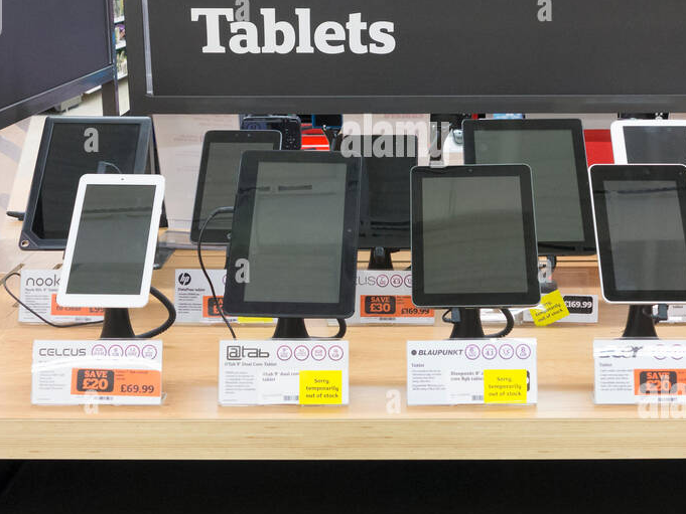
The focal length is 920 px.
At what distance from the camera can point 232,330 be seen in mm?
1725

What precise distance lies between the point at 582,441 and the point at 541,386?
138mm

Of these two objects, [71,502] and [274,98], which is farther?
[274,98]

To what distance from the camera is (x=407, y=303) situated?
1776mm

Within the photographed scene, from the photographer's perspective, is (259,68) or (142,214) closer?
(142,214)

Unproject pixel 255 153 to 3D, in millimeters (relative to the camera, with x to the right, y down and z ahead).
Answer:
(-159, -190, 1687)

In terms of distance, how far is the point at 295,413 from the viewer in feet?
4.66

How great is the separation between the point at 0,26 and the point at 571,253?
1220 millimetres

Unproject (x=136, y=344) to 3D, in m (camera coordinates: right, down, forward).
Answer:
(-0.32, 0.13, 1.45)

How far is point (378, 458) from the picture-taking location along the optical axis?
141 cm

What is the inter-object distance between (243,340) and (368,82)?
725 millimetres

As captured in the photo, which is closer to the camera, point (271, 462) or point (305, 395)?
point (305, 395)

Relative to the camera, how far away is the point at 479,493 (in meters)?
1.67

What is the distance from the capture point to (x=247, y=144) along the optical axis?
199 centimetres

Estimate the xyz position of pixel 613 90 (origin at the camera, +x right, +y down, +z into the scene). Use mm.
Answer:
(580, -357, 1926)

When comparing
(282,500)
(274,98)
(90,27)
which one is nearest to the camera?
(282,500)

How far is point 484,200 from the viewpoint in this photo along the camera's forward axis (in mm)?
1602

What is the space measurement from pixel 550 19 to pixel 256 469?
109 cm

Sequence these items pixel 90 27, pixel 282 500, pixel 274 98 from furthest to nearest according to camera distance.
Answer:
pixel 90 27
pixel 274 98
pixel 282 500

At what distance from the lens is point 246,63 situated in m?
1.96

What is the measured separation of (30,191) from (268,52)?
60 centimetres

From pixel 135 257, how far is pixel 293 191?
0.29m

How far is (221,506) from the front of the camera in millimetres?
1661
